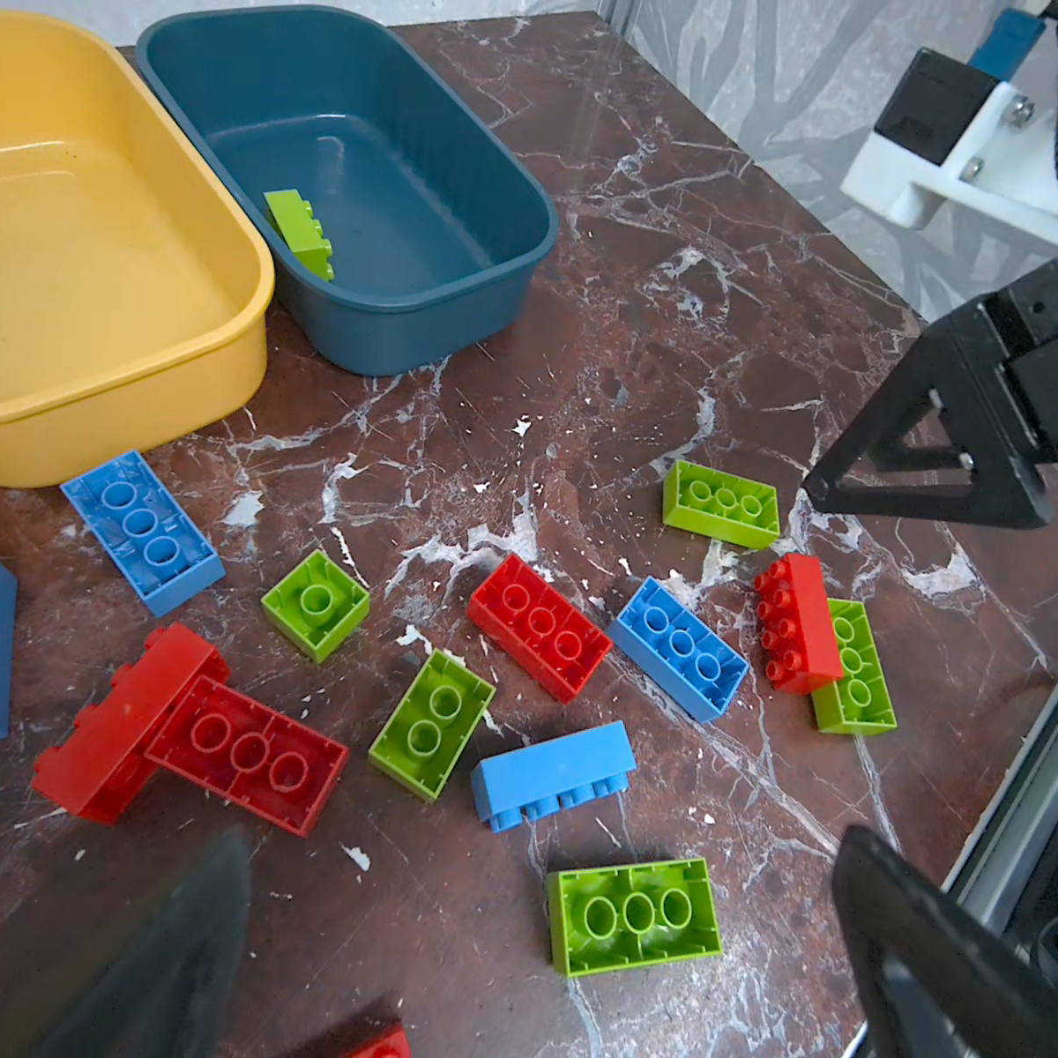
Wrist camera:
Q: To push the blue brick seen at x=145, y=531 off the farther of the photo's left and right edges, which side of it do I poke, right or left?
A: left
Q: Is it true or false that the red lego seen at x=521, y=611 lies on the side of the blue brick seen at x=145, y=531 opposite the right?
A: false
